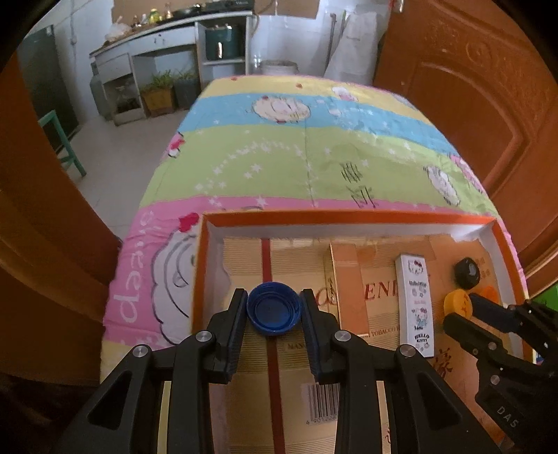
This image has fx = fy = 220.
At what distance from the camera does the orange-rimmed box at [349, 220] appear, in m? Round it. 0.14 metres
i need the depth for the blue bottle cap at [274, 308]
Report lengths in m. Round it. 0.11 metres
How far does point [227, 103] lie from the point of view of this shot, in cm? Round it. 29 centimetres
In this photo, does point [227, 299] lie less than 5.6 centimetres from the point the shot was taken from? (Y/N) N
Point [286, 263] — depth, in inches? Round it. 6 inches
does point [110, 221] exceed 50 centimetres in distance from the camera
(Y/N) Y
